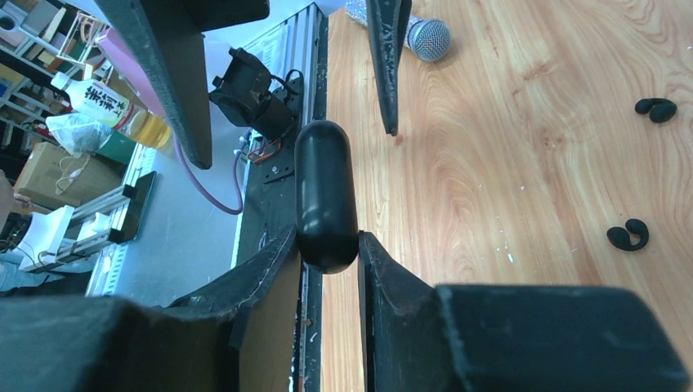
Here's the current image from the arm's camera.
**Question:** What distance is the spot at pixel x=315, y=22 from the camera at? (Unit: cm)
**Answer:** 68.1

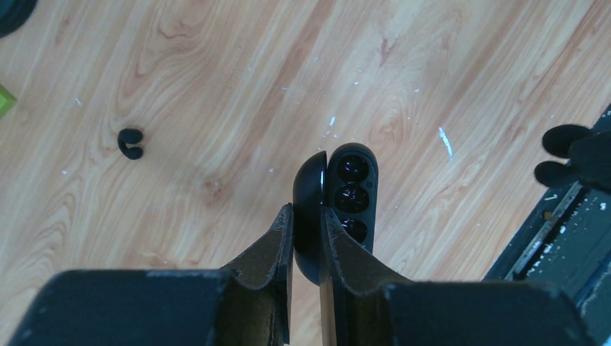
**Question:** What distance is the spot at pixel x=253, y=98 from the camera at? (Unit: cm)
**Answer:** 27.0

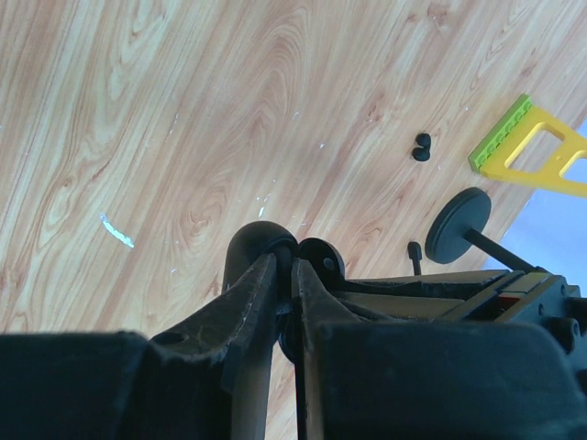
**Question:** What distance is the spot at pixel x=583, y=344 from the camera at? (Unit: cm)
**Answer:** 10.9

